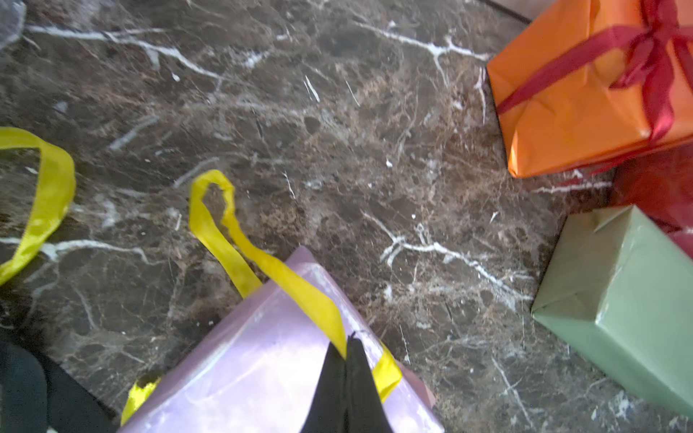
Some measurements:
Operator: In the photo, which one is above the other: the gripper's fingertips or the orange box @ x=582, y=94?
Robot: The orange box @ x=582, y=94 appears above the gripper's fingertips in the photo.
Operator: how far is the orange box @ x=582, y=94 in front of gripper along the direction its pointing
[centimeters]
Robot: 16.9 cm ahead.
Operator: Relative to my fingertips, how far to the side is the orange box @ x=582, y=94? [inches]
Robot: About 8.1 in to the right, I think.
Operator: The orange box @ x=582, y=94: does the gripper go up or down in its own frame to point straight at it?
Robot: Shift up.
